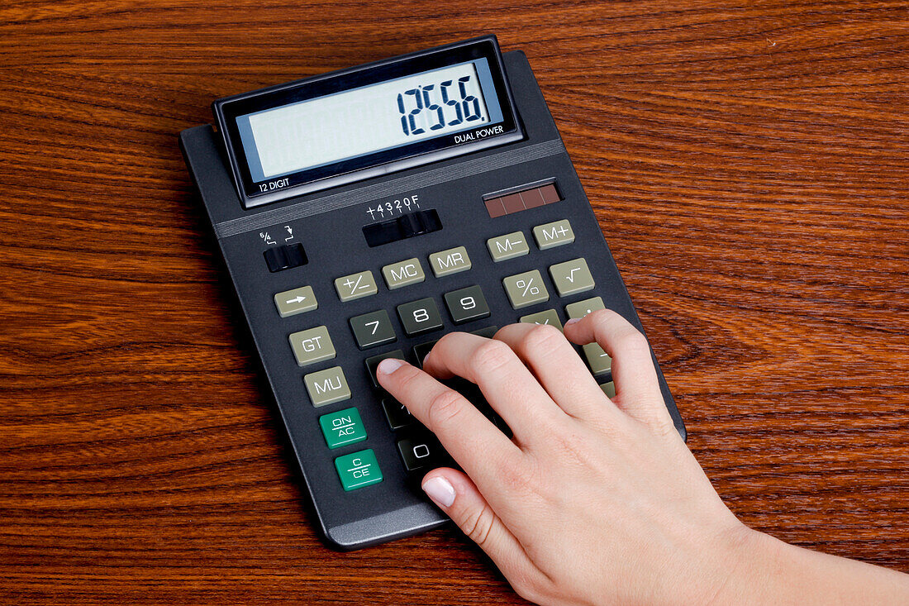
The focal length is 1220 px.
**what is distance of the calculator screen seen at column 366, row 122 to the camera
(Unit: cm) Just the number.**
53.2

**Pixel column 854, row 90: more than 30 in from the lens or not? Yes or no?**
No

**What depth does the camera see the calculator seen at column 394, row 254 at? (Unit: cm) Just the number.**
52.0

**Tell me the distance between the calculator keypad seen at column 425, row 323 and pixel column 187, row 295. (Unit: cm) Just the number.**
10.3

